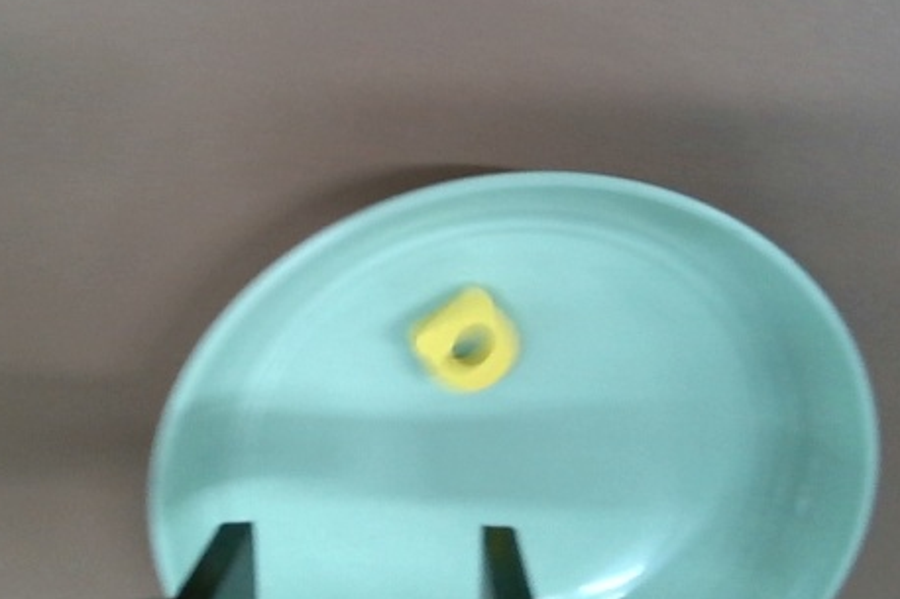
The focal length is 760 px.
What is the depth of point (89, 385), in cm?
21.5
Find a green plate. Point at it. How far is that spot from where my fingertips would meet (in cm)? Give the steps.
Where the fingertips would meet: at (371, 568), depth: about 16.4 cm
Green plate: at (673, 446), depth: about 22.8 cm
Ahead = object depth - fingertip depth = 22.8 - 16.4 = 6.4 cm
Right of the fingertips: about 8.7 cm
Down from the fingertips: about -1.3 cm
Distance = sqrt(ahead^2 + right^2 + down^2) = sqrt(6.4^2 + 8.7^2 + (-1.3)^2) = 10.9 cm
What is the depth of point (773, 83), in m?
0.20
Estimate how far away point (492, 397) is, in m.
0.22
